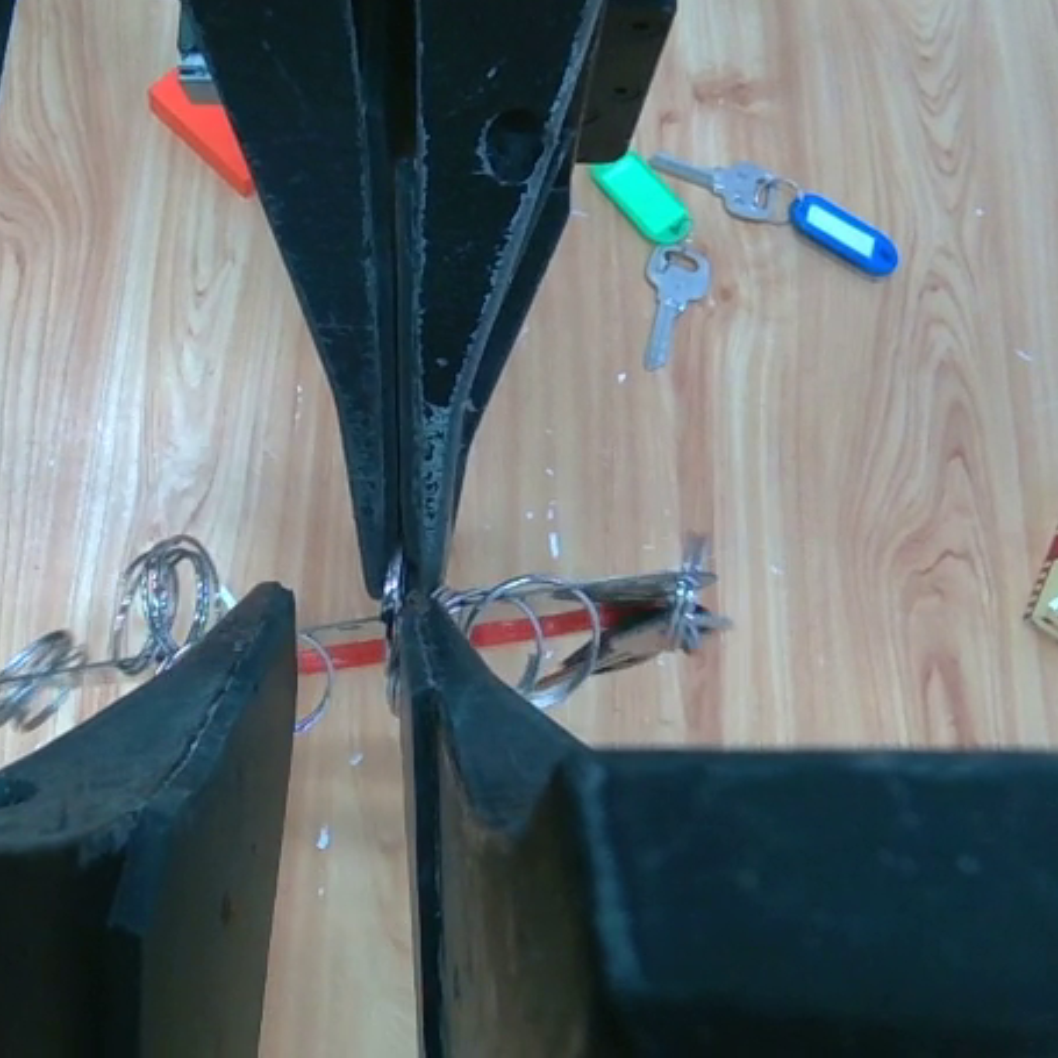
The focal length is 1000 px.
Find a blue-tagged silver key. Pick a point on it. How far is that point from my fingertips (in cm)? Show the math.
Where the fingertips would meet: pixel (345, 615), depth ≈ 14.9 cm
Blue-tagged silver key: pixel (833, 231), depth ≈ 39.3 cm
Forward = object depth - fingertip depth = 39.3 - 14.9 = 24.4 cm
Right of the fingertips ≈ 18.3 cm
Down from the fingertips ≈ -12.2 cm
Distance = √(forward² + right² + down²) = √(24.4² + 18.3² + (-12.2)²) = 32.8 cm
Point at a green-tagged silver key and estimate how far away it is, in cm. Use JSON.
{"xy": [635, 198], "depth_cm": 38.7}
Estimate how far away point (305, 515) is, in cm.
34.1
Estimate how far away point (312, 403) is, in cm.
35.1
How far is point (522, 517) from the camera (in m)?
0.352
